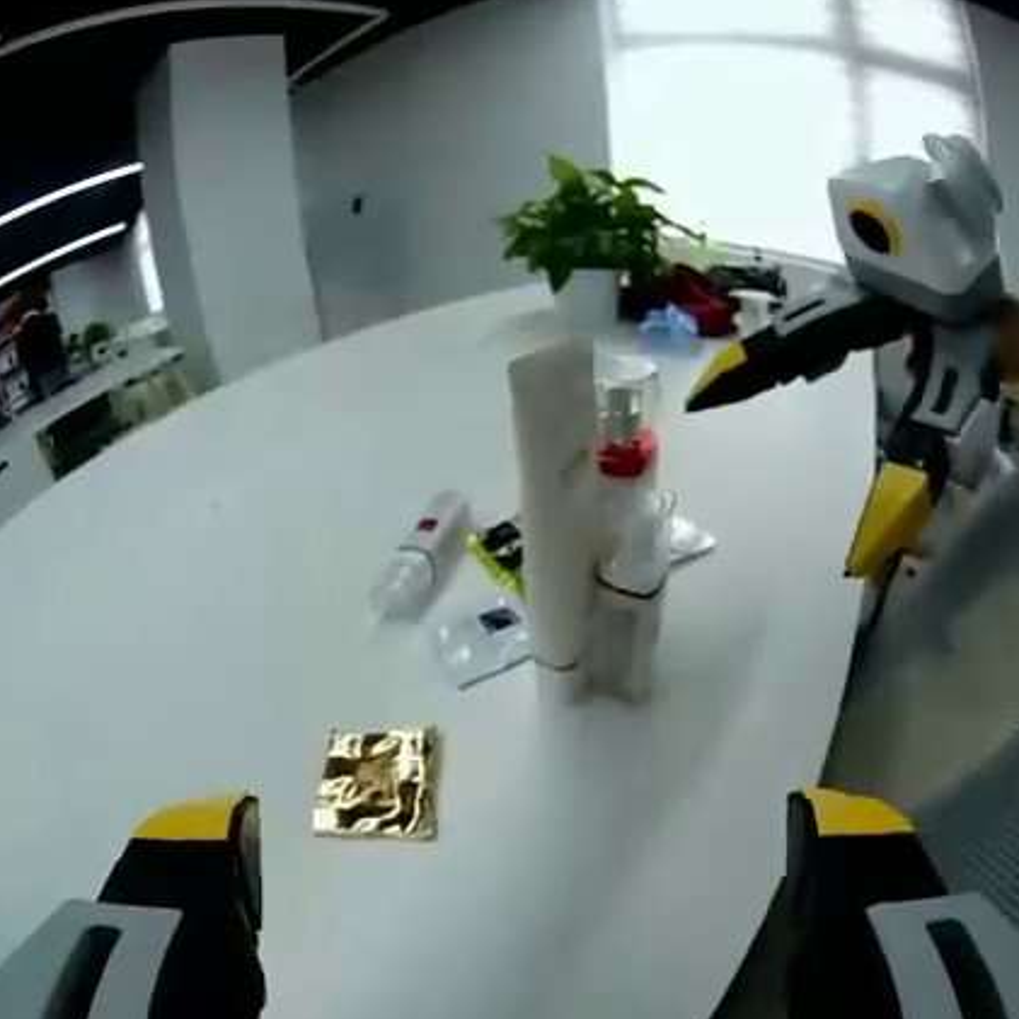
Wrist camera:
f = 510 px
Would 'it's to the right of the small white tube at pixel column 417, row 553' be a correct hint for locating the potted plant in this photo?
yes

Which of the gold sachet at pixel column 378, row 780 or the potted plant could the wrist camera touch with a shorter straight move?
the gold sachet

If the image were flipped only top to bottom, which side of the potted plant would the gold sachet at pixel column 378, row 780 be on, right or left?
left

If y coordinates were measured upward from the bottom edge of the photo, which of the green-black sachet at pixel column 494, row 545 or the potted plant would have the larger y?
the potted plant

